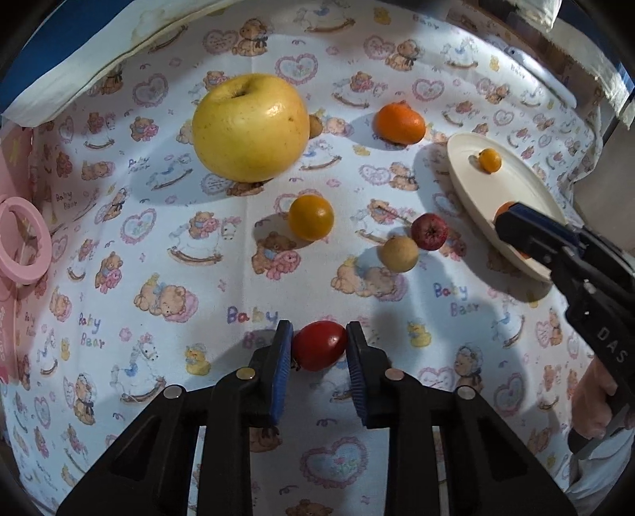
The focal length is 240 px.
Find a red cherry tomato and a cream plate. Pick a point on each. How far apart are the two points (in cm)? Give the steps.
Red cherry tomato: at (318, 344), depth ≈ 10.8 cm
Cream plate: at (481, 192), depth ≈ 19.7 cm
Difference in the image plane ≈ 19.9 cm
Depth difference = 19.7 − 10.8 = 8.9 cm
Straight-line distance = √(difference in the image plane² + depth difference²) = √(19.9² + 8.9²) = 21.8 cm
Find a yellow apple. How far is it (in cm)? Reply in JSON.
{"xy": [250, 126], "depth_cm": 12.2}
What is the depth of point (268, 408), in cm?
6.4
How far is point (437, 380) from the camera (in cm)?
12.2
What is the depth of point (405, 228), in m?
0.170
